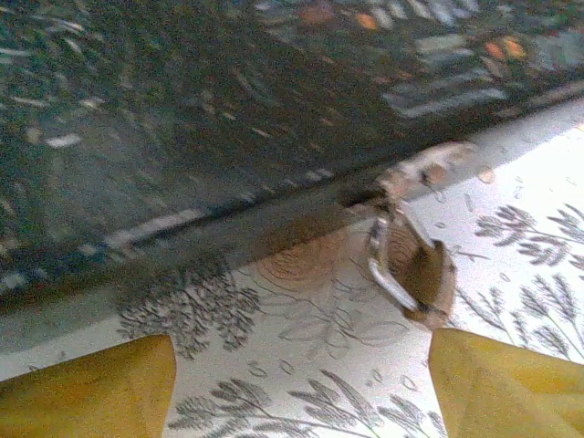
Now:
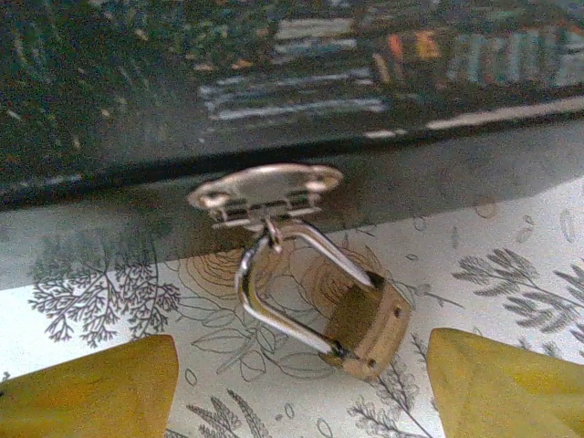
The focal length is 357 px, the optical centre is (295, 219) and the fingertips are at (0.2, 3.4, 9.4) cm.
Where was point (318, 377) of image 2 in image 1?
[395, 341]
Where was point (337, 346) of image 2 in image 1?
[420, 303]
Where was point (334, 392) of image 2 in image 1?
[410, 351]
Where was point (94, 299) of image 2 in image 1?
[180, 317]
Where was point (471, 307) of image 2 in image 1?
[495, 258]
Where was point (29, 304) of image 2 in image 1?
[118, 333]
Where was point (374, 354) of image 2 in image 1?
[444, 306]
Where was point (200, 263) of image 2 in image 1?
[269, 264]
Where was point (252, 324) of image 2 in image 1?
[328, 308]
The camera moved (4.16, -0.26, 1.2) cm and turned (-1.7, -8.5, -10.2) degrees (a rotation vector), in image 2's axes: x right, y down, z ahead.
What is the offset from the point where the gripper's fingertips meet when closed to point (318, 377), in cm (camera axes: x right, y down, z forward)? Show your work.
Match in image 1: (395, 341)
Lens distortion: small
Corrected for the turn = (395, 341) rotated by (1.7, 8.5, 10.2) degrees = (430, 356)
Disparity in x = 430 - 318 = 112 px
Pixels from centre = 430 - 295 = 135 px
Depth = (focal length * move right - pixels from centre * move ahead) / disparity = (357 * 4.16 - 135 * 1.2) / 112 = (1485.12 - 162) / 112 = 1323.12 / 112 = 11.8 cm
Right of the camera = (x - centre x) * depth / focal length = (318 - 295) * 11.8 / 357 = 0.8 cm
Down from the camera = (y - centre y) * depth / focal length = (377 - 219) * 11.8 / 357 = 5.2 cm
From the fingertips = (right, down, depth) - fingertips = (0.8, 5.2, 11.8) - (0.2, 3.4, 9.4) = (0.6, 1.8, 2.4) cm
Would closing now pinch that exact spot? no
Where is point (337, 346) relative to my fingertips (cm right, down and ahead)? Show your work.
Match in image 1: (420, 303)
Lens distortion: small
Corrected for the turn = (420, 303) rotated by (1.7, 8.5, 10.2) degrees = (464, 324)
Disparity in x = 464 - 337 = 127 px
Pixels from centre = 464 - 295 = 169 px
Depth = (focal length * move right - pixels from centre * move ahead) / disparity = (357 * 4.16 - 169 * 1.2) / 127 = (1485.12 - 202.8) / 127 = 1282.32 / 127 = 10.1 cm
Right of the camera = (x - centre x) * depth / focal length = (337 - 295) * 10.1 / 357 = 1.2 cm
Down from the camera = (y - centre y) * depth / focal length = (346 - 219) * 10.1 / 357 = 3.6 cm
From the fingertips = (right, down, depth) - fingertips = (1.2, 3.6, 10.1) - (0.2, 3.4, 9.4) = (1.0, 0.2, 0.7) cm
Would closing now pinch that exact spot? maybe
